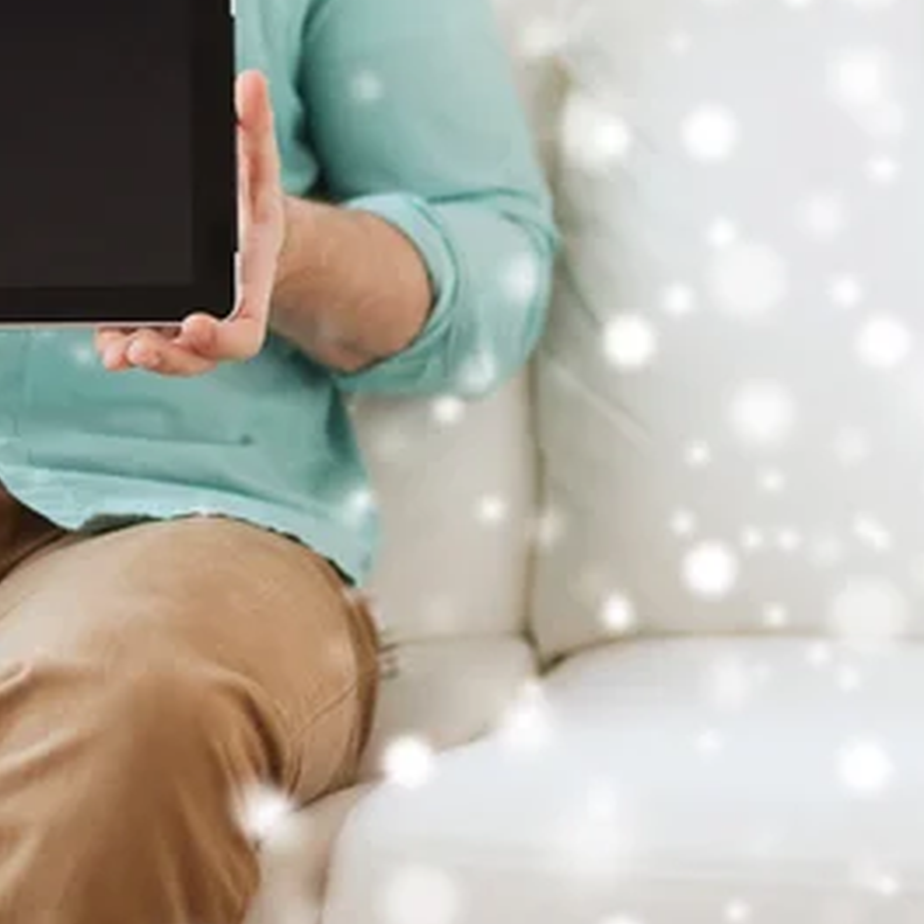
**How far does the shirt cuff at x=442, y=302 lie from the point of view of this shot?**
2.06 m

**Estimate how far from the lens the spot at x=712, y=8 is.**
2.29 m

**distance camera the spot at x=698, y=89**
2.27 m

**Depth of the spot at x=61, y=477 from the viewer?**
1.99 m

